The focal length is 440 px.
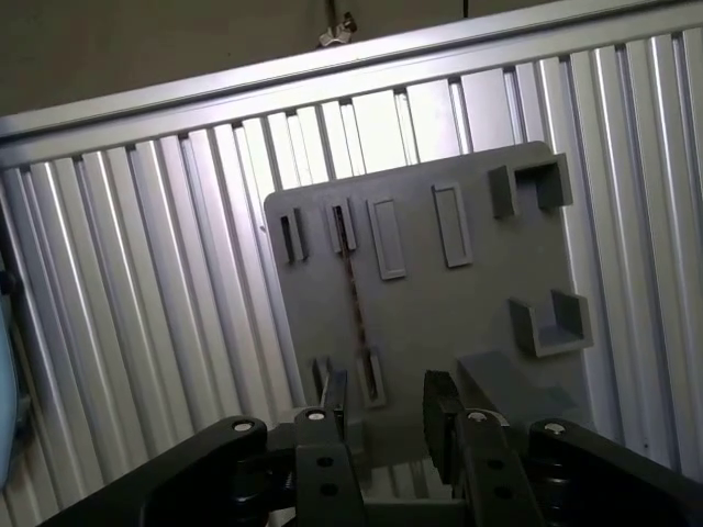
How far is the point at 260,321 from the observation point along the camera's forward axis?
32.3 cm

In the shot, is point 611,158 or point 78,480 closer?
point 611,158

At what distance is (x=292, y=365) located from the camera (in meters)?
0.326

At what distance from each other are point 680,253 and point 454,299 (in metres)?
0.172

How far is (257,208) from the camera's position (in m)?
0.315

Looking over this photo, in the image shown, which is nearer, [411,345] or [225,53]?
[411,345]

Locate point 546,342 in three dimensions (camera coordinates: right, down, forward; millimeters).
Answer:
(130, 50, 290)

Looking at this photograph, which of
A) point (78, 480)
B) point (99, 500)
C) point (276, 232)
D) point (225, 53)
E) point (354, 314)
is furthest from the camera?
point (225, 53)

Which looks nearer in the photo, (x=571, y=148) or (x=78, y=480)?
(x=571, y=148)

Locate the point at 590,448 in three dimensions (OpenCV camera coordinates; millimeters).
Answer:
(54, 41, 97)

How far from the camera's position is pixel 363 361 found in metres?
0.312

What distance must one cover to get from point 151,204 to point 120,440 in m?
0.183

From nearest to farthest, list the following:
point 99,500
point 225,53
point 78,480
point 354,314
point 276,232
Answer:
point 99,500, point 276,232, point 354,314, point 78,480, point 225,53

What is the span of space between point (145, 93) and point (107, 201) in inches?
3.24

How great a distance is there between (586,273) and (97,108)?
1.227 ft

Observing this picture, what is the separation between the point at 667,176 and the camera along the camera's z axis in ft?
1.021

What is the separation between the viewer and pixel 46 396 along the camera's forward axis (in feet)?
1.078

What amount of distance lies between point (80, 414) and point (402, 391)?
9.71 inches

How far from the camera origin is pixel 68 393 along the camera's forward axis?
328 mm

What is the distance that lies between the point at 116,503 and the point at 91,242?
11.46 inches

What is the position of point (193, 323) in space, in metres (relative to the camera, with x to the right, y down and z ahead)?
(-0.118, 0.041, 0.324)

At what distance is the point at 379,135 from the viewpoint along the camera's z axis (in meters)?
0.310

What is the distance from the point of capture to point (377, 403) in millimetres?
299
